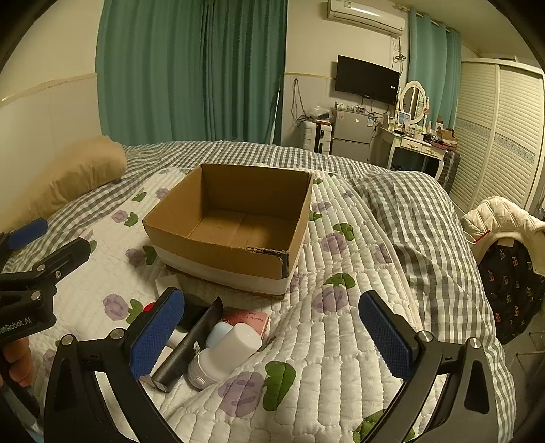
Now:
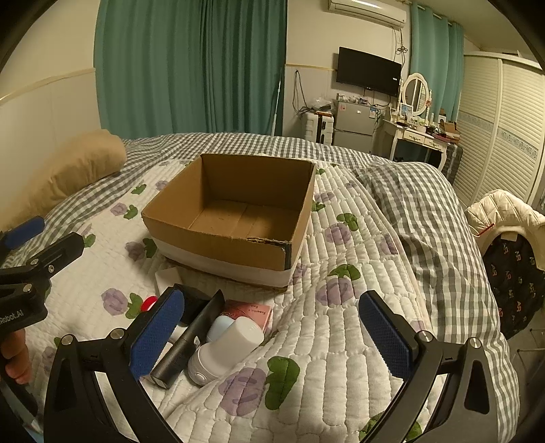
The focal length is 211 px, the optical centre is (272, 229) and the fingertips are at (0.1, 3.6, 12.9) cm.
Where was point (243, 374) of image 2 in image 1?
[242, 378]
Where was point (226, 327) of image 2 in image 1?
[225, 333]
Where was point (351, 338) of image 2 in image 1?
[345, 343]
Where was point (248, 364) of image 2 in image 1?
[246, 369]
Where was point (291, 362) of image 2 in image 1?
[288, 366]
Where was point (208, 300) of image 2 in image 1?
[207, 306]
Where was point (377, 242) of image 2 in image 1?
[372, 251]
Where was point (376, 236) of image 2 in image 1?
[372, 245]
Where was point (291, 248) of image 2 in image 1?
[288, 257]
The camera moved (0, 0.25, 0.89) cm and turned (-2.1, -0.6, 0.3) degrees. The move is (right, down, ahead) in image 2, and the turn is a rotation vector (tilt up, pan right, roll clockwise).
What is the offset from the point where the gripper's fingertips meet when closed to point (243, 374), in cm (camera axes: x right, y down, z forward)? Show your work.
Match in image 1: (242, 378)
Lens distortion: too large to triangulate
Depth by eye ≈ 14.3 cm
Right of the camera ≈ -2.4 cm
Down from the camera ≈ 12.1 cm
From the fingertips = (right, down, depth) − fingertips = (-2.4, 12.1, 14.3) − (0.1, 3.6, 12.9) = (-2.5, 8.5, 1.4) cm
Would closing now pinch that exact spot? no
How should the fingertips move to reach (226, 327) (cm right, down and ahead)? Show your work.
Match in image 1: (225, 333)
Lens distortion: too large to triangulate
Depth by eye ≈ 22.0 cm
Right of the camera ≈ -5.3 cm
Down from the camera ≈ 11.3 cm
From the fingertips = (right, down, depth) − fingertips = (-5.3, 11.3, 22.0) − (0.1, 3.6, 12.9) = (-5.4, 7.7, 9.1) cm
Would closing now pinch that exact spot? no
